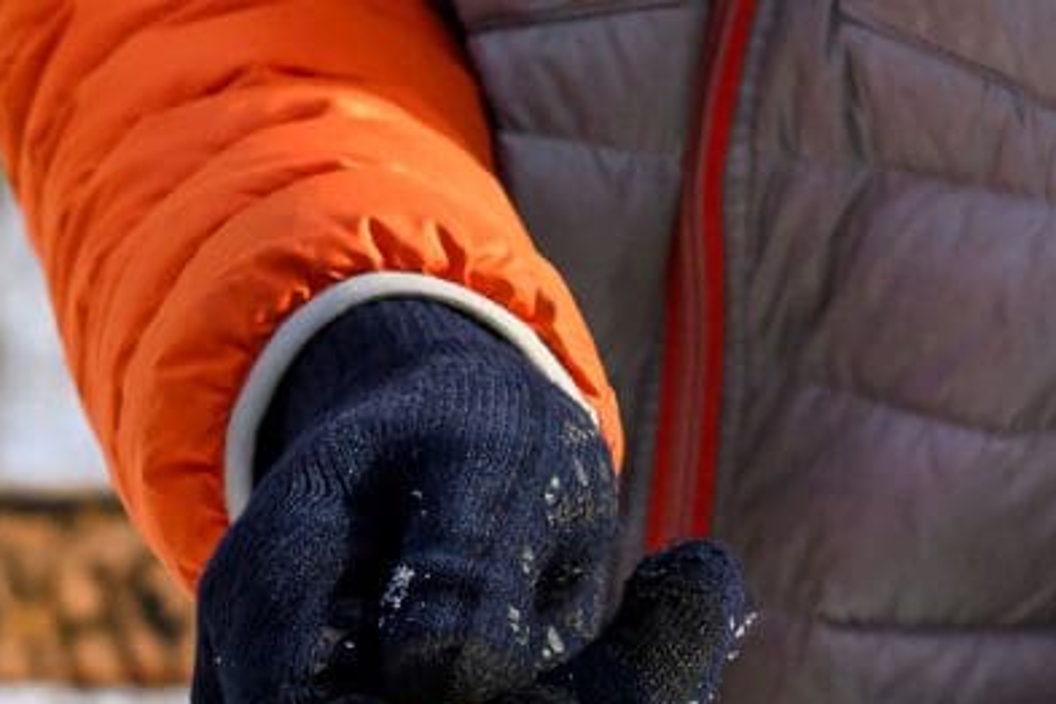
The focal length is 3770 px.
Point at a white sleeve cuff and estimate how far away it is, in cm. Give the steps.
Location: (331, 313)
Edge pixels: (232, 407), (503, 307)
Size in pixels = √((503 - 232)² + (407 - 307)²) = 289 px
Actual size ≈ 6.4 cm
Distance from the camera = focal length · actual size / size in pixels = 3770 · 6.4 / 289 = 83.5 cm
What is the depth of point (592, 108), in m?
0.90
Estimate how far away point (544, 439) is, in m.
0.79
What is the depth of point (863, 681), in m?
0.91
